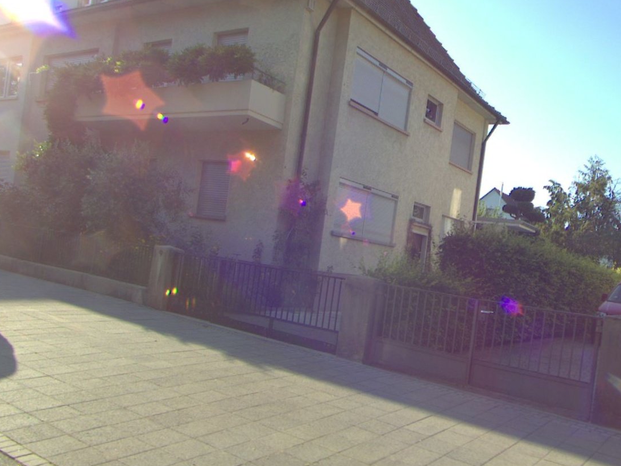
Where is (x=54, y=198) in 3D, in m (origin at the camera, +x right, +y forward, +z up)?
(-5.60, 13.76, 0.71)

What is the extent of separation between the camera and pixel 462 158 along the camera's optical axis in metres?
19.6

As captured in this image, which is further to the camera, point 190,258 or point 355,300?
point 190,258

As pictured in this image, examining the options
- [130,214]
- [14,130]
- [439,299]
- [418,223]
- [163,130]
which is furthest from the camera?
[14,130]

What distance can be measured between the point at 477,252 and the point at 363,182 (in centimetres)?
553

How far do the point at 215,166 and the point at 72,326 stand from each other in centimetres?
726

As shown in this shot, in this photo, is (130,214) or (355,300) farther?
(130,214)

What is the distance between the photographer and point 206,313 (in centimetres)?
977

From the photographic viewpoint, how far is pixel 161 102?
14281 mm

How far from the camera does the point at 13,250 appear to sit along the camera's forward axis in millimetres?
14600

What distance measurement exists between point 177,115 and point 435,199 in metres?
7.86

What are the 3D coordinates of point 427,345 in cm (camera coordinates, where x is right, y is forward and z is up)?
(175, 821, -162)

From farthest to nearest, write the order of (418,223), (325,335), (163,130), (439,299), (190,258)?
(418,223) → (163,130) → (190,258) → (325,335) → (439,299)

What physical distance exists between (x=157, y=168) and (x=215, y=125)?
1.72 m

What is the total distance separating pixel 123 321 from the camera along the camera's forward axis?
8897 mm

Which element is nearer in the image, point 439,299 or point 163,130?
point 439,299

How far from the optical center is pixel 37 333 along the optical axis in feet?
24.4

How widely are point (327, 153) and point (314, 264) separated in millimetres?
2582

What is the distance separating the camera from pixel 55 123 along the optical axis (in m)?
16.7

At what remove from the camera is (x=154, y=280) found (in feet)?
34.4

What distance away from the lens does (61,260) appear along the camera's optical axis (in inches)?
520

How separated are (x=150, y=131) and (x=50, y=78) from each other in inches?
123

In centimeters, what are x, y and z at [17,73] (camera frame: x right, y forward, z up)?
(-1104, 2423, 584)
